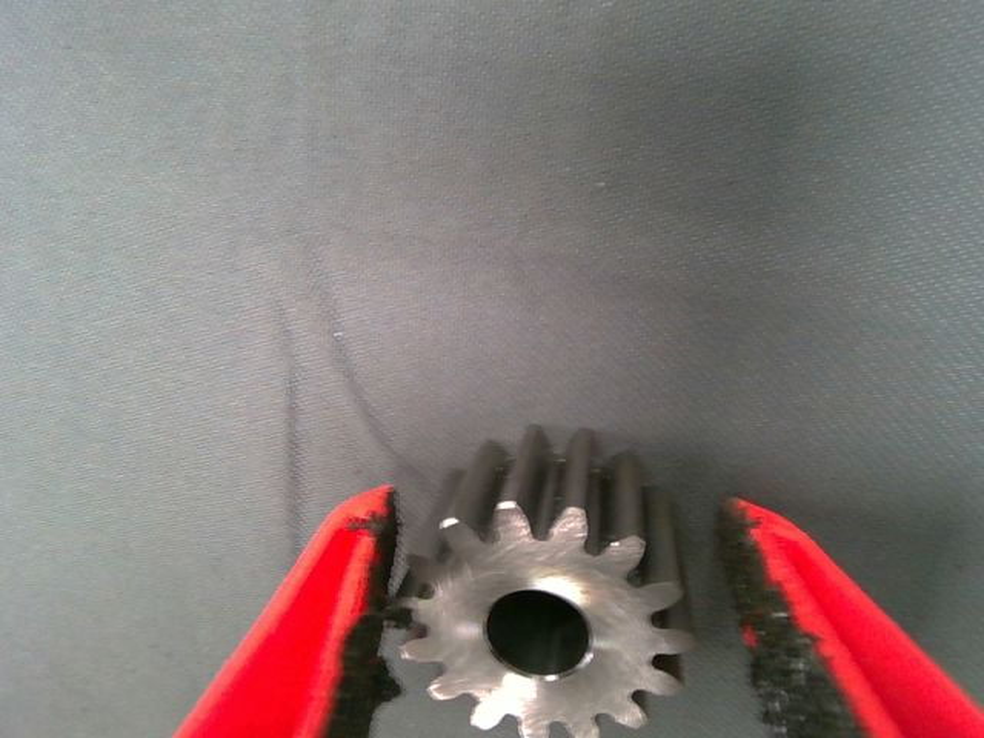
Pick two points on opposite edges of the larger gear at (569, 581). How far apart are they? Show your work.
Physical span ≈ 3.6 cm
Edges: (406, 581), (680, 581)
Apparent span = 680 − 406 = 274 px
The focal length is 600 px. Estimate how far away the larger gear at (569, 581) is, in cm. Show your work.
Distance = focal length × physical span ÷ apparent span = 600 × 3.6 ÷ 274 = 7.9 cm
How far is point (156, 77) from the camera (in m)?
0.10
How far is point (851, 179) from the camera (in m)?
0.08
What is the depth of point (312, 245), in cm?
9.9
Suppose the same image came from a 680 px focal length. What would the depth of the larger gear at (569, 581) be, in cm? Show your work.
Distance = focal length × physical span ÷ apparent span = 680 × 3.6 ÷ 274 = 8.9 cm
